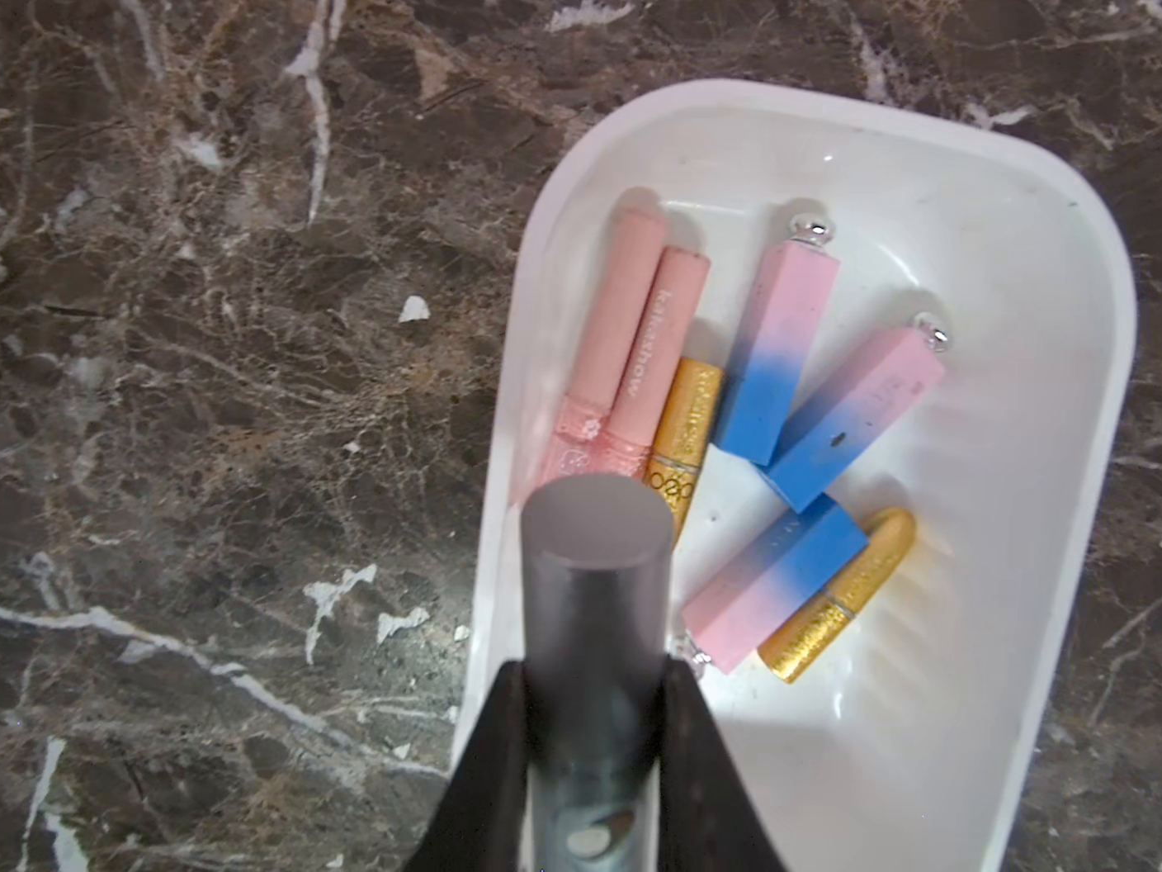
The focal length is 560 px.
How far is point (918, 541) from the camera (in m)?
0.205
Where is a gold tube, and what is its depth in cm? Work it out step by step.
Location: (818, 622)
Opposite edges: (773, 671), (910, 512)
Size in the image = √((910 − 773)² + (671 − 512)²) = 210 px
Actual size ≈ 7.4 cm
Depth = focal length × actual size ÷ size in the image = 560 × 7.4 ÷ 210 = 19.7 cm
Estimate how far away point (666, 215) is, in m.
0.192
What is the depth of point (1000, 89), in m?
0.202
